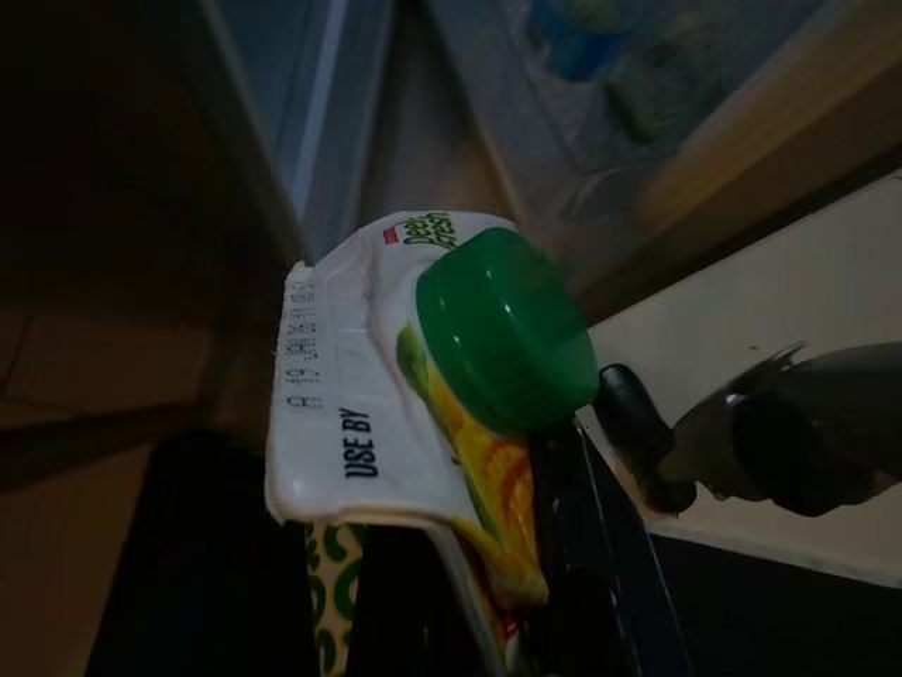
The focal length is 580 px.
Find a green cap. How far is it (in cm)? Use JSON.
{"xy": [505, 334], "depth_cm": 6.5}
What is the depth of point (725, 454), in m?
0.425
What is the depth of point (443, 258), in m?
0.074
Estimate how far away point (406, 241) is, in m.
0.095
